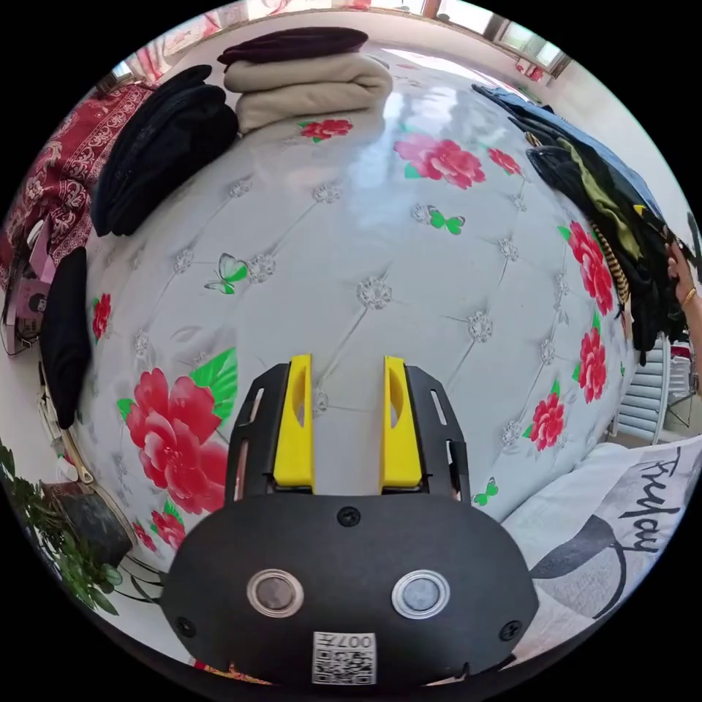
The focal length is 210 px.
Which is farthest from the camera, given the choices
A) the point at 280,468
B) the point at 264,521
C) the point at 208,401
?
the point at 208,401

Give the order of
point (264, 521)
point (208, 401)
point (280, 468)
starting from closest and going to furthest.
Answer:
point (264, 521), point (280, 468), point (208, 401)

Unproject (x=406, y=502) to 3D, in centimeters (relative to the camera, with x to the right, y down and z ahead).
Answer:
(1.5, 4.2, 4.9)

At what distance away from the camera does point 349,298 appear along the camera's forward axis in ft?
0.572

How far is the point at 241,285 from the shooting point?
0.172m

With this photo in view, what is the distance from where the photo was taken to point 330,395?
0.173 m

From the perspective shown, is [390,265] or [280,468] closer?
[280,468]

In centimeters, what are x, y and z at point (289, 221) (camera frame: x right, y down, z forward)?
(-6.3, -13.5, 17.4)

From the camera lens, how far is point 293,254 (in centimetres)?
17.4

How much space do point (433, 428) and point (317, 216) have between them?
20.6 centimetres

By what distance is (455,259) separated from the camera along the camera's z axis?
0.584 ft

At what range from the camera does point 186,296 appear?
0.170 m

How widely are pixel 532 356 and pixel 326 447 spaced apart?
9.49 inches

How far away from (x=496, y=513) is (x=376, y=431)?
0.680 feet

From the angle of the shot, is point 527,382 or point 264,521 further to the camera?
point 527,382

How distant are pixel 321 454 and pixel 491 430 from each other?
0.568 ft

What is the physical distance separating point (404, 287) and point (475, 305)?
76mm

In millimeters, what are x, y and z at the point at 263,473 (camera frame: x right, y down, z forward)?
(-31, 40, 61)

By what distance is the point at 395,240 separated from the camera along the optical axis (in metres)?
0.176

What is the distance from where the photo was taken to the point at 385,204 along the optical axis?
177 mm

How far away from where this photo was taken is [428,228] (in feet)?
0.583

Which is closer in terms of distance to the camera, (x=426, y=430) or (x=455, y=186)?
(x=426, y=430)

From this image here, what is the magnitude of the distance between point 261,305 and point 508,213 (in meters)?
0.319
